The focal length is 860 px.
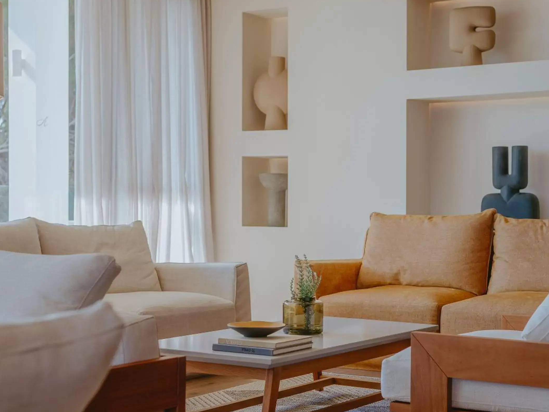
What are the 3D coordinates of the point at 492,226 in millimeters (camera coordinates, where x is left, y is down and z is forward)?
(-1215, 113, 4733)

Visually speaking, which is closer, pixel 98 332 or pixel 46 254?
pixel 98 332

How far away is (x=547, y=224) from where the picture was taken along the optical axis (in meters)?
4.47

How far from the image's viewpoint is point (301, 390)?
140 inches

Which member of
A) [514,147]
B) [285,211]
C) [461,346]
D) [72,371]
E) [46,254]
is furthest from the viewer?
[285,211]

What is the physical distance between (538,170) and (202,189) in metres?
2.38

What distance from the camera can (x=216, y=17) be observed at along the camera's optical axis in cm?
640

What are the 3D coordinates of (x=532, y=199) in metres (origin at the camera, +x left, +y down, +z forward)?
(-1.58, -0.04, 5.20)

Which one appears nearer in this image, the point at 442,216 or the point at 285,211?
the point at 442,216

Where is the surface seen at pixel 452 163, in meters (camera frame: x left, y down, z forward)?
(-1.20, -0.28, 5.76)

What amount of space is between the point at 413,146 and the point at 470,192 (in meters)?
0.49

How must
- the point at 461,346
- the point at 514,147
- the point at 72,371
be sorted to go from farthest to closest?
the point at 514,147 > the point at 461,346 > the point at 72,371

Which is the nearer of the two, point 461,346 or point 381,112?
point 461,346

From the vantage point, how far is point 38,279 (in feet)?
6.85

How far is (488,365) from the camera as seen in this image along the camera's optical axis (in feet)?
8.03

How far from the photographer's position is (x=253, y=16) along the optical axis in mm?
6398

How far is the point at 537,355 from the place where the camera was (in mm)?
2374

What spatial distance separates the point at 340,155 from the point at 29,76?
2.06 metres

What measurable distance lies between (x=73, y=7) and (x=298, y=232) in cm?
212

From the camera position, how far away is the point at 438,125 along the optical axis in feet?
19.1

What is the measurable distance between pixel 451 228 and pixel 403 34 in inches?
58.3

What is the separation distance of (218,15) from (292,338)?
3.88m

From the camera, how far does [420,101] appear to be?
5.67 metres
